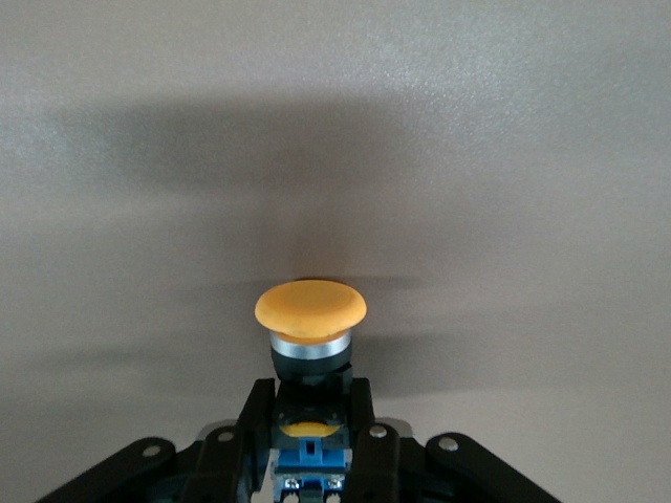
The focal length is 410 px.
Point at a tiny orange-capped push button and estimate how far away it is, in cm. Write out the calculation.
Position in the image: (308, 311)
Edge pixels: (255, 312), (365, 312)
Size in the image = 365 - 255 = 110 px
Physical size ≈ 3.8 cm
Depth = focal length * physical size / size in the image = 410 * 3.8 / 110 = 14.2 cm
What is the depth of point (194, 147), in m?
0.141
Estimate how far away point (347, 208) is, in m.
0.147
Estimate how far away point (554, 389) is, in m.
0.169
